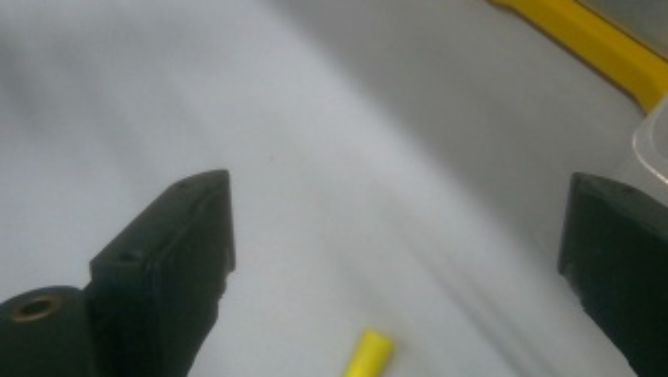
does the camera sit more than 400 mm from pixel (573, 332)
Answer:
no
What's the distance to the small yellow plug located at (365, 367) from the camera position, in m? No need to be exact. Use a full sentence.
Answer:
Along the camera's viewing axis, the small yellow plug located at (365, 367) is 0.16 m out.
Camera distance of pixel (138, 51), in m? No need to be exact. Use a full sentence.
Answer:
The distance between the lens and pixel (138, 51) is 0.25 m.
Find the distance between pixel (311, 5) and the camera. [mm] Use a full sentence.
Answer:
The range from the camera to pixel (311, 5) is 260 mm.
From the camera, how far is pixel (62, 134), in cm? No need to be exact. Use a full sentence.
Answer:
Measured from the camera, pixel (62, 134) is 23 cm away.
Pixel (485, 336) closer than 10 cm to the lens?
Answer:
no
